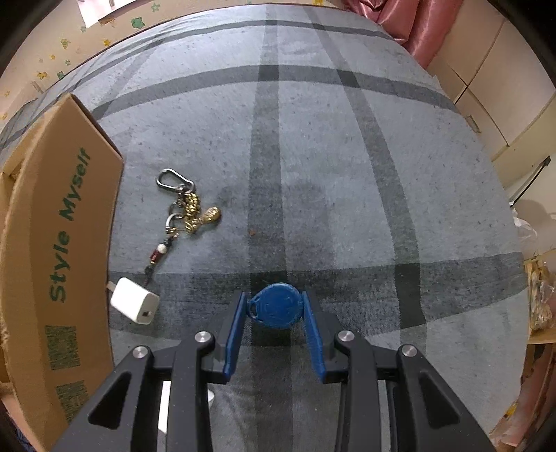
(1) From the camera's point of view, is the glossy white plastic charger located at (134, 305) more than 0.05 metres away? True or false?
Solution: True
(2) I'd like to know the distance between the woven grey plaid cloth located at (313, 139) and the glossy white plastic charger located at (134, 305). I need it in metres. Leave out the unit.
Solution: 0.213
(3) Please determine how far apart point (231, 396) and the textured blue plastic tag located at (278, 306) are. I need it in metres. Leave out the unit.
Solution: 0.084
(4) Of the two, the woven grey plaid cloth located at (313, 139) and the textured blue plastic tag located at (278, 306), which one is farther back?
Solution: woven grey plaid cloth
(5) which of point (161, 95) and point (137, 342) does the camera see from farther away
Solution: point (161, 95)
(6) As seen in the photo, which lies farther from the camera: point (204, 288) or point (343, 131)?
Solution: point (343, 131)
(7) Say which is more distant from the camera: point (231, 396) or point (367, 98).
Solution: point (367, 98)
